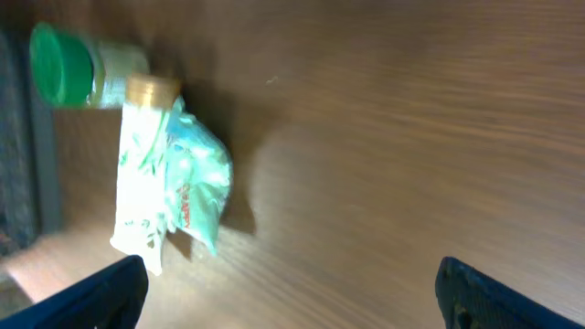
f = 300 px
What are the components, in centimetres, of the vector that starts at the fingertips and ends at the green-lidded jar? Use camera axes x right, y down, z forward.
(-18.2, -12.0, 16.3)
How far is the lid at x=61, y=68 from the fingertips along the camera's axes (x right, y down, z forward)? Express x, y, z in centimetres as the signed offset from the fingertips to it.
(-19.4, -11.6, 15.5)
